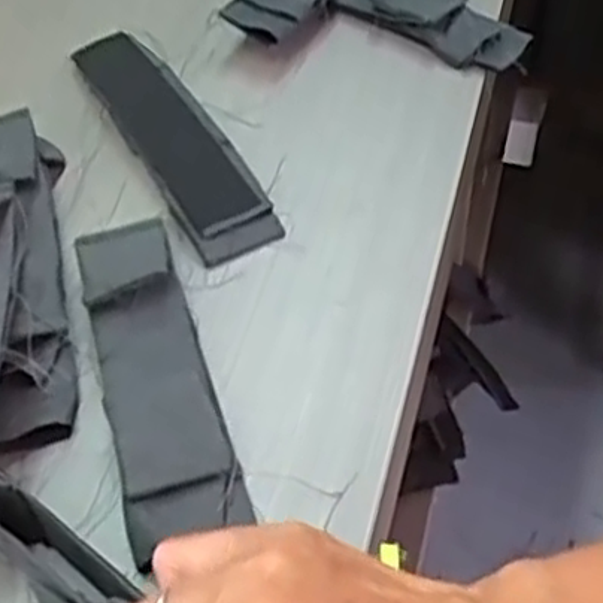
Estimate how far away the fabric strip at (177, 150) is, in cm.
54.2
